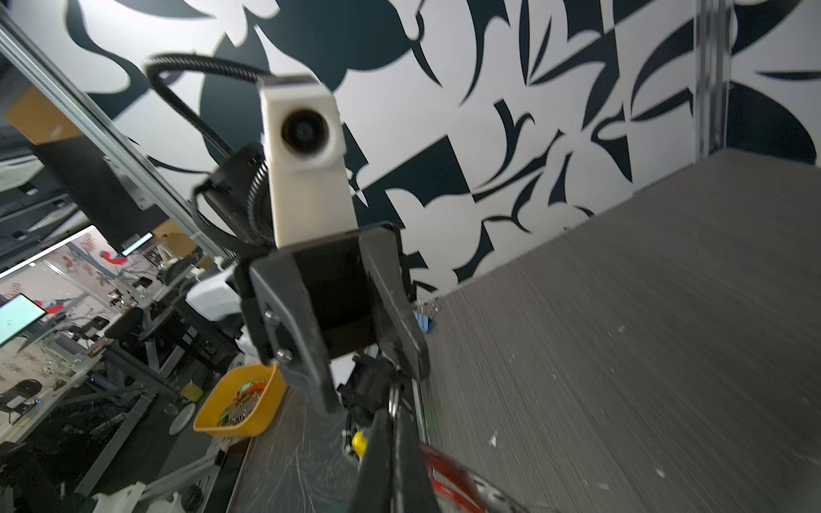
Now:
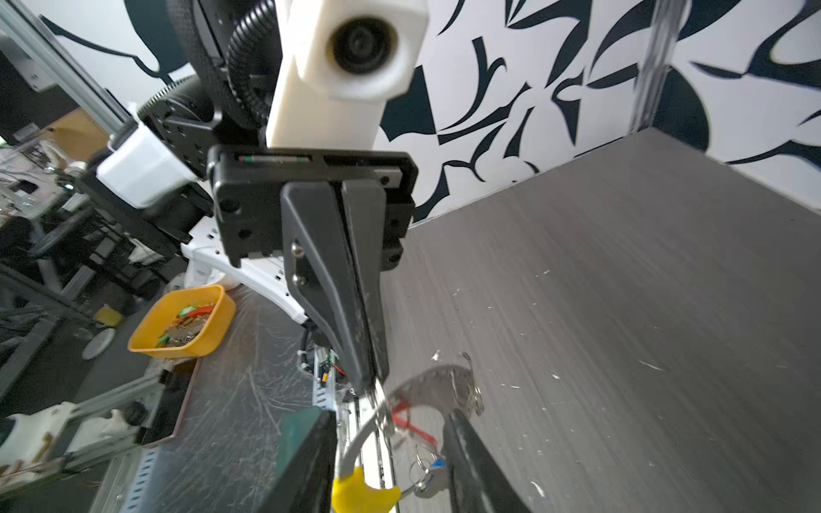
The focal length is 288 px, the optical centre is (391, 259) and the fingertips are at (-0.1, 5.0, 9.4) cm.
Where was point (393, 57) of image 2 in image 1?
[328, 133]
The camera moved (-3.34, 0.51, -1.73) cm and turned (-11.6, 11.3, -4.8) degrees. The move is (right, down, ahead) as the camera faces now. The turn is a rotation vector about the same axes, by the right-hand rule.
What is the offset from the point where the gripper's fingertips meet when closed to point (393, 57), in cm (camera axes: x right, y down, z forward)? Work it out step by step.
Match in image 1: (328, 133)
Lens distortion: small
Corrected for the turn = (328, 133) rotated by (11.6, -11.3, 4.8) degrees = (268, 35)
Shift in x = 268 - 393 = -125 px
Pixels from centre = 268 - 391 = -123 px
Depth = (focal length × move right - pixels from centre × move ahead) / shift = (288 × (-3.34) - (-123) × (-1.73)) / (-125) = (-961.92 - 212.79) / (-125) = -1174.71 / (-125) = 9.4 cm
Right of the camera ≈ 0.1 cm
Down from the camera ≈ -6.2 cm
From the fingertips = (right, down, depth) - fingertips = (0.1, -6.2, 9.4) - (-0.1, 5.0, 9.4) = (0.2, -11.2, 0.0) cm
If I closed now, would that point be between the fingertips? no
